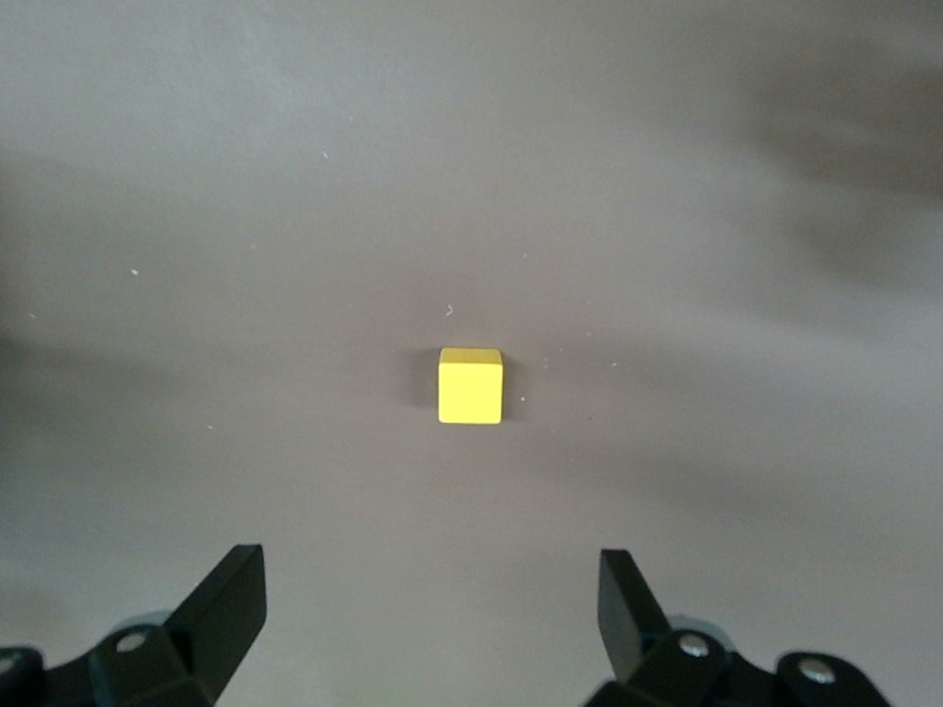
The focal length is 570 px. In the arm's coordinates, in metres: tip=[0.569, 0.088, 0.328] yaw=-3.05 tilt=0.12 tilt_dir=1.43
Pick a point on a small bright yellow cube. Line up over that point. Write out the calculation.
Small bright yellow cube: at (469, 371)
Spot straight below the gripper: (469, 334)
Offset right in the picture ~ 0.001 m
Offset up in the picture ~ -0.019 m
Picture right, in the arm's axes = (cos(yaw), sin(yaw)) = (cos(-3.05), sin(-3.05)) = (-0.996, -0.091)
Picture up, in the arm's axes = (-sin(yaw), cos(yaw)) = (0.091, -0.996)
Move = offset right * picture right + offset up * picture up = 0.001 * (-0.996, -0.091) + (-0.019) * (0.091, -0.996) = (-0.003, 0.019) m
Target = tip + move = (0.569, 0.088) + (-0.003, 0.019) = (0.566, 0.107) m
Distance to move = sqrt((-0.003)**2 + 0.019**2) = 0.019 m
Lined up before moving (within 0.02 m)? 0.019 < 0.02, so yes
